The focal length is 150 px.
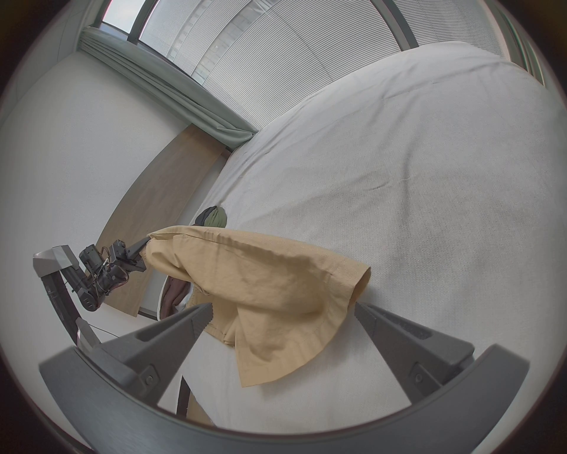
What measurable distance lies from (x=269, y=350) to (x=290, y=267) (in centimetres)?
11.2

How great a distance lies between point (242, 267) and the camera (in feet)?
0.616

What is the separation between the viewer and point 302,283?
0.141m

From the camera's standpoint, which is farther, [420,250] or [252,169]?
[252,169]

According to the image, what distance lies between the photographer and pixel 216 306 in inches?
11.16

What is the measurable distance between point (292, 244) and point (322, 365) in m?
0.137

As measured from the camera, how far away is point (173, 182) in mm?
919

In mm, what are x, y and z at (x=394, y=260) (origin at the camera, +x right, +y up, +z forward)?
(117, -35, 136)

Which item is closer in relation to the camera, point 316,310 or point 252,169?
point 316,310

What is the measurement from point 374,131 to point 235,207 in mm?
459

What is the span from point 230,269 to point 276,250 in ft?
0.286

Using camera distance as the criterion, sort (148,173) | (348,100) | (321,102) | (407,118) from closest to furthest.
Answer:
(407,118) < (348,100) < (321,102) < (148,173)

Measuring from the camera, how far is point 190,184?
1015mm

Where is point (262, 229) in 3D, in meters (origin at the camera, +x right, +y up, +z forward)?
(-0.046, -0.005, 0.333)

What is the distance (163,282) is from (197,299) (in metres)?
0.655

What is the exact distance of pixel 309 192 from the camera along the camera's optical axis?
0.286 metres

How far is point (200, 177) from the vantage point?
1.086 meters

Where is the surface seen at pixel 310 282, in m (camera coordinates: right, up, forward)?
(0.025, -0.051, 0.136)

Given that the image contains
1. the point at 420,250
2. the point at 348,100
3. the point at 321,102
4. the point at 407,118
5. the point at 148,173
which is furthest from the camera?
the point at 148,173

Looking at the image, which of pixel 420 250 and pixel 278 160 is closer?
pixel 420 250

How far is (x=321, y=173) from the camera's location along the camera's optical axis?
0.292 metres

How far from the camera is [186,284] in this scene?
1.409 ft

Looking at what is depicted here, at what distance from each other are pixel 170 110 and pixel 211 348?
1.634 metres
